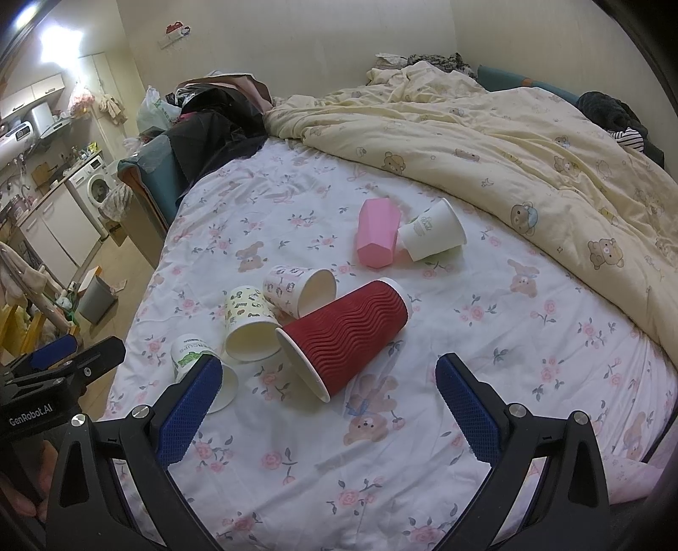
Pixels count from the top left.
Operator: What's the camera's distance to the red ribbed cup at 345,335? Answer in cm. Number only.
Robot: 22.9
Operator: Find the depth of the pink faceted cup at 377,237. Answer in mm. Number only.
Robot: 346
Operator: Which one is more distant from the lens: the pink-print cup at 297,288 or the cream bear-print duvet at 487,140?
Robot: cream bear-print duvet
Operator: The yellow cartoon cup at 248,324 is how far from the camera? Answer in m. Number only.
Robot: 0.258
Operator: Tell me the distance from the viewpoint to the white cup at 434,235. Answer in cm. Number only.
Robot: 31.9
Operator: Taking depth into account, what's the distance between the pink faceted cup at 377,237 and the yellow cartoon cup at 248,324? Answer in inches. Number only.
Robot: 7.9
